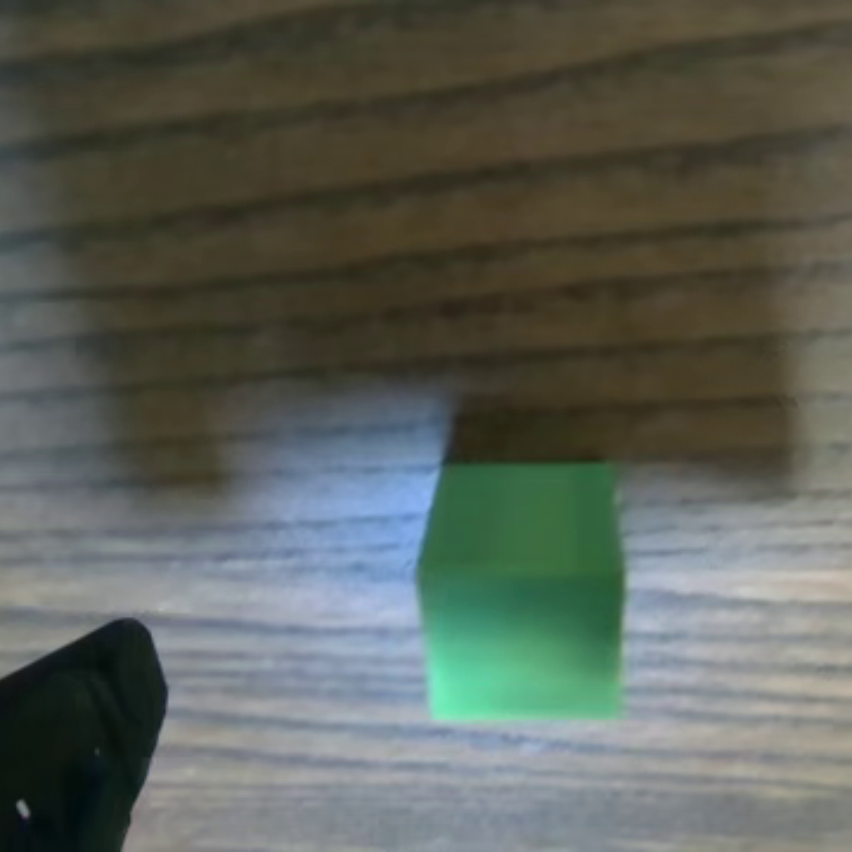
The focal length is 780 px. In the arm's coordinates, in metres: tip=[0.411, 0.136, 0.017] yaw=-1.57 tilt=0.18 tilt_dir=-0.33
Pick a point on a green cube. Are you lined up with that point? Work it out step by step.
Green cube: at (524, 592)
Spot straight below the gripper: (534, 648)
Offset right in the picture ≈ -0.001 m
Offset up in the picture ≈ 0.009 m
Picture right, in the arm's axes = (cos(yaw), sin(yaw)) = (cos(-1.57), sin(-1.57)) = (0.001, -1.000)
Picture up, in the arm's axes = (-sin(yaw), cos(yaw)) = (1.000, 0.001)
Move = offset right × picture right + offset up × picture up = -0.001 × (0.001, -1.000) + 0.009 × (1.000, 0.001) = (0.009, 0.001) m
New position = tip + move = (0.411, 0.136) + (0.009, 0.001) = (0.420, 0.137) m
Length of the move = √(0.009² + 0.001²) = 0.009 m
Lined up (within 0.02 m)? 0.009 < 0.02, so yes
